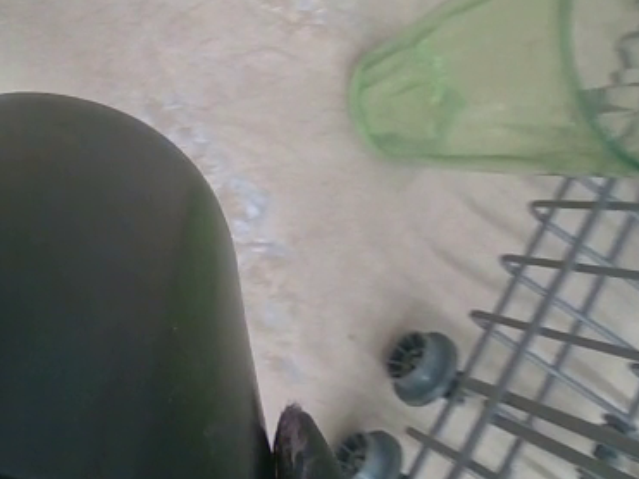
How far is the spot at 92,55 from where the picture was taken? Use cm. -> around 26.4cm
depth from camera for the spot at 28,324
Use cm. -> around 6.7cm
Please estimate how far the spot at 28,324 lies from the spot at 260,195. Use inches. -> around 9.3in
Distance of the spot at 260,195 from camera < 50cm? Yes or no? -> yes
